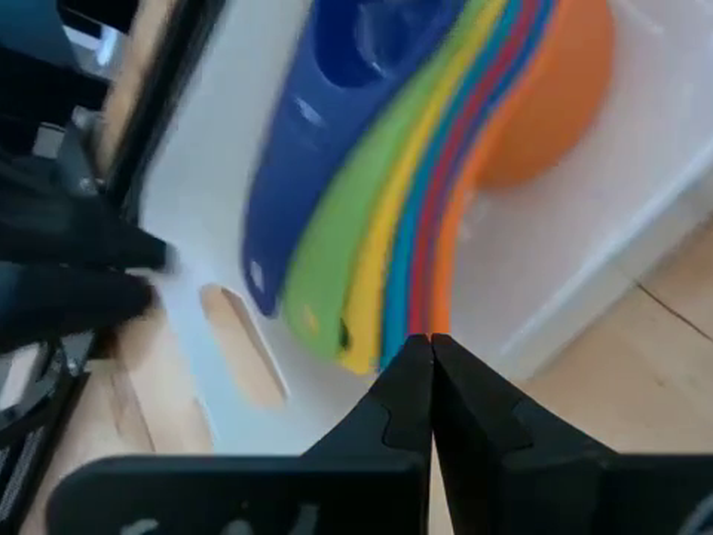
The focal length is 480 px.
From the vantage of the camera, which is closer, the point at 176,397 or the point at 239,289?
the point at 239,289

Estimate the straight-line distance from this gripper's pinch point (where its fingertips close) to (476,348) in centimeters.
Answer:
7.4

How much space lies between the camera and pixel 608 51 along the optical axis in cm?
14.7

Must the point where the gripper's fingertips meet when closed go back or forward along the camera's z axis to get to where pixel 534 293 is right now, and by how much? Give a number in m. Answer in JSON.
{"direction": "forward", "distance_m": 0.054}

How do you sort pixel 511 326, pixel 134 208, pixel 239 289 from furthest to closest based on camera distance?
pixel 134 208
pixel 239 289
pixel 511 326

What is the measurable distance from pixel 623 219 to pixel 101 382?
42.2 centimetres

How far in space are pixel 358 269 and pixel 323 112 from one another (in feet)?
0.14

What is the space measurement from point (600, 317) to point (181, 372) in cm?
26.7

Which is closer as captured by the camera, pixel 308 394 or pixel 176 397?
pixel 308 394

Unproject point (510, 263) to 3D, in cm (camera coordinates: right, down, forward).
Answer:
(5.5, -0.1, 16.9)

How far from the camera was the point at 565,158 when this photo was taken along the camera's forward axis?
15.8 cm

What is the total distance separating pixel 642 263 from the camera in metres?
0.14

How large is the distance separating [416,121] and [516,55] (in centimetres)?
2.7

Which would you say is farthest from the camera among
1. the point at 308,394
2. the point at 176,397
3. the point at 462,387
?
the point at 176,397

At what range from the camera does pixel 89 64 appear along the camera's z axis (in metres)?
0.61

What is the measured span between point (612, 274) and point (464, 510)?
0.10 meters

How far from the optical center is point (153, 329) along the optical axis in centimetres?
36.0

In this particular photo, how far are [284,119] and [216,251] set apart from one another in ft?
0.59

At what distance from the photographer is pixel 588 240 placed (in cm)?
15.1

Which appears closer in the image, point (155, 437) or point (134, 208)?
point (155, 437)

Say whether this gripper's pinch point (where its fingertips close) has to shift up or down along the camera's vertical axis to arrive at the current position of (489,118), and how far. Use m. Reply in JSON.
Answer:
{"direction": "up", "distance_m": 0.054}

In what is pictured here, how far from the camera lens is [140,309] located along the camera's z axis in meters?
0.19

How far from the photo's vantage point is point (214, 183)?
1.029 feet

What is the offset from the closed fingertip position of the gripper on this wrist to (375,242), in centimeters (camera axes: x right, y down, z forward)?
(-1.3, -2.5, 1.0)

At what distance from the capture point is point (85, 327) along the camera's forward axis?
182 millimetres

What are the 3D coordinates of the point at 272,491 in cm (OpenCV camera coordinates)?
(-0.6, 1.6, 3.6)

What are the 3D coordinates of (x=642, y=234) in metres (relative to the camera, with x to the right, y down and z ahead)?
(0.086, -0.010, 0.140)
